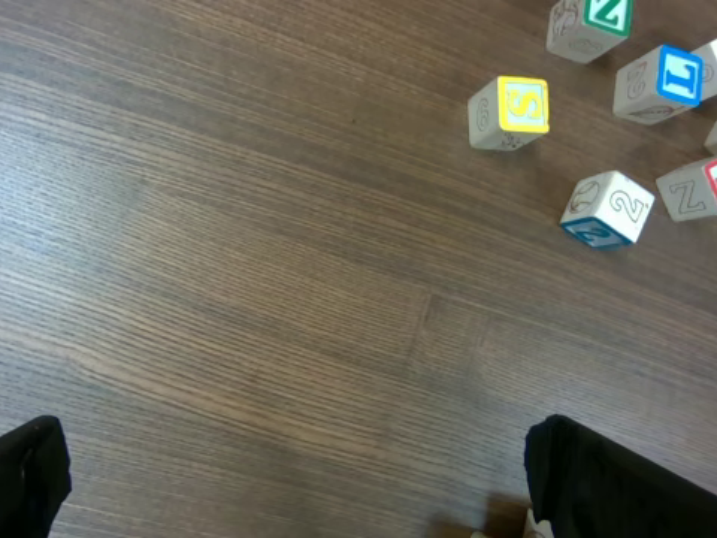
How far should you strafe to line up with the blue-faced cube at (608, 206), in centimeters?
16.3 centimeters to the right
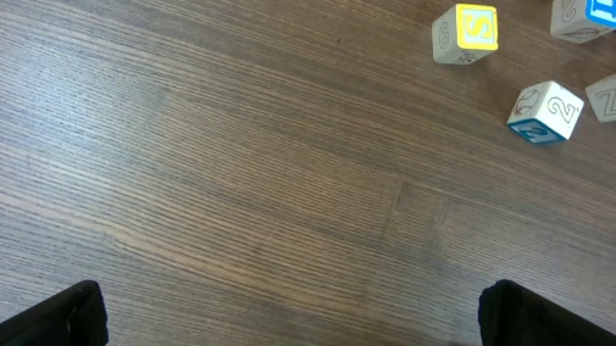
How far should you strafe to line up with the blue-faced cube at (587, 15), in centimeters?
19.9 centimeters to the right
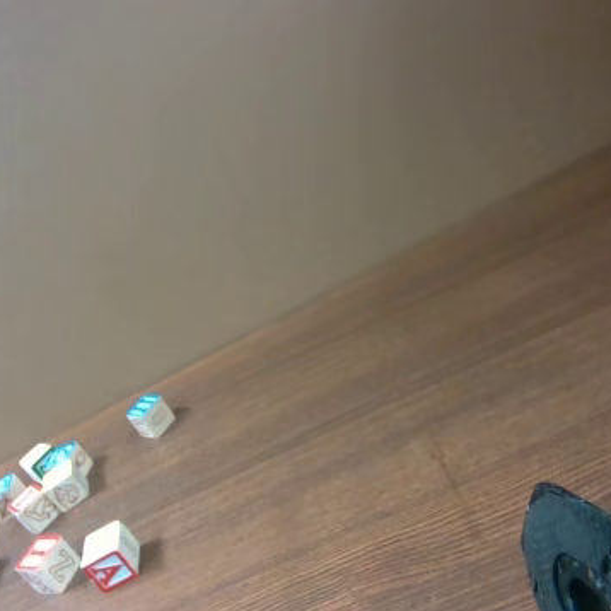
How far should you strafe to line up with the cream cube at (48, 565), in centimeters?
15.5 centimeters to the left
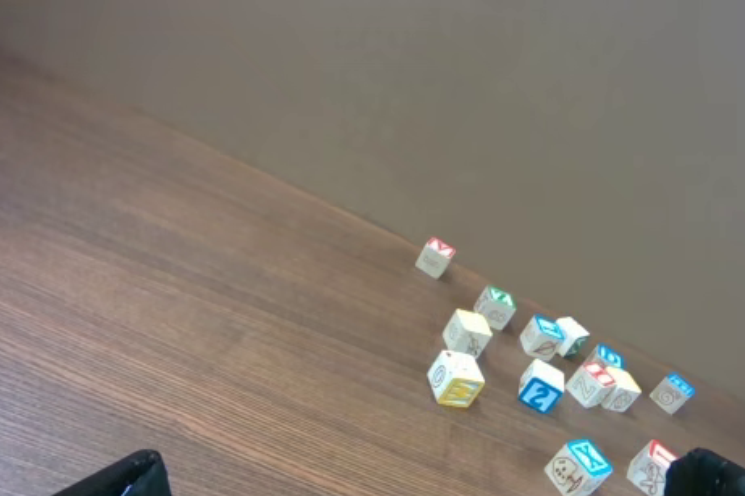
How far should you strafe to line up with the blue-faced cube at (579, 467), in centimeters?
10.9 centimeters to the right
